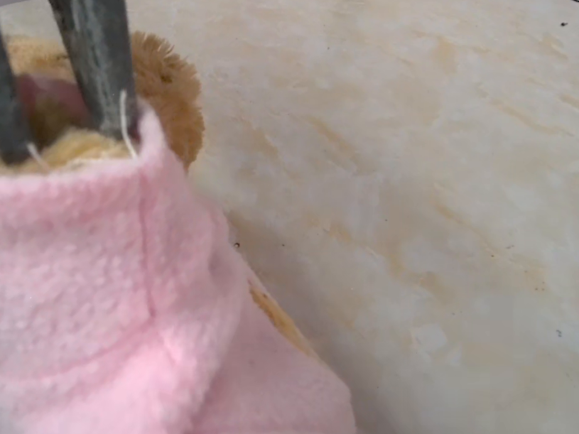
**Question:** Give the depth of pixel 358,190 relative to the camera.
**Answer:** It's about 13.8 inches away.

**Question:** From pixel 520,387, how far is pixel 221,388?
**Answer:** That's roughly 9.0 inches.

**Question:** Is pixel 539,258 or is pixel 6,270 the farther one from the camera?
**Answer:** Pixel 539,258.

